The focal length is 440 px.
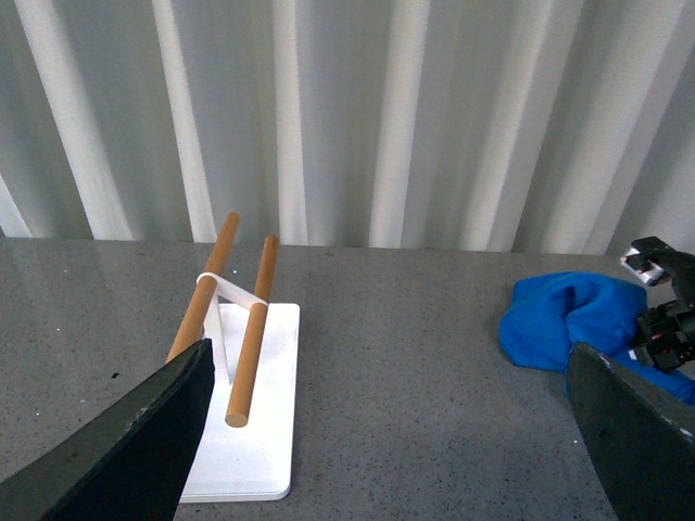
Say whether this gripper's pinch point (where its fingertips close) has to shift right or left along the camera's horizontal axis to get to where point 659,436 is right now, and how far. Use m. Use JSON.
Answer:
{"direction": "right", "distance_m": 0.045}

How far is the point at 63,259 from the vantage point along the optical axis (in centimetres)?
62.6

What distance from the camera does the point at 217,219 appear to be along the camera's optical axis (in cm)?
65.8

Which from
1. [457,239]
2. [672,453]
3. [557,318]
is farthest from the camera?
[457,239]

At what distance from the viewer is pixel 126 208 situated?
0.653m

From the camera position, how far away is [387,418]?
1.366 feet

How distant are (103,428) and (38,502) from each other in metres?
0.014

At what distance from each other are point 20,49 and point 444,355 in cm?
65.3

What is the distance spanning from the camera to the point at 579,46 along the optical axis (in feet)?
1.872

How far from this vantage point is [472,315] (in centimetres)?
56.0

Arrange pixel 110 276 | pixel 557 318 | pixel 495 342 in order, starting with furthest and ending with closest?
1. pixel 110 276
2. pixel 495 342
3. pixel 557 318

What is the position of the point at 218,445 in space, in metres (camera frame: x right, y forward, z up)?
(-0.113, 0.378, -0.156)

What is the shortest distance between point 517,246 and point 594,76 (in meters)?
0.279

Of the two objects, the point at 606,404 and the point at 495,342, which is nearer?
the point at 606,404

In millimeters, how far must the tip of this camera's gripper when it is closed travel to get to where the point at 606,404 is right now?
46

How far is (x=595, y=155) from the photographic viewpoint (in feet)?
2.043

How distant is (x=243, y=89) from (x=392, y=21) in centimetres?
21.5

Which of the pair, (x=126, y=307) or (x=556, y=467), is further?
(x=126, y=307)

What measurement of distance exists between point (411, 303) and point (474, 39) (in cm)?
34.9

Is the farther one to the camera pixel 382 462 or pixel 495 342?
pixel 495 342

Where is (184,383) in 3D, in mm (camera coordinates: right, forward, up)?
(-32, 84, -23)

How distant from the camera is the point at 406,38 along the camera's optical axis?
0.523 m

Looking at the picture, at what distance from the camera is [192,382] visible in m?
0.088

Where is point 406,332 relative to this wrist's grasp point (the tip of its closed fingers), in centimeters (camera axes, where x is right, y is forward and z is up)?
(6.3, 42.2, -5.8)

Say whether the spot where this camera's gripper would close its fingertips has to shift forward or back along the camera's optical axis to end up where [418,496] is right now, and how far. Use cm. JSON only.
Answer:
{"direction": "forward", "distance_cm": 25.0}

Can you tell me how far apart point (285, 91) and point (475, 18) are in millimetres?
254

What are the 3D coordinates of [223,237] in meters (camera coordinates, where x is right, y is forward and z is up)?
(-0.119, 0.416, 0.029)
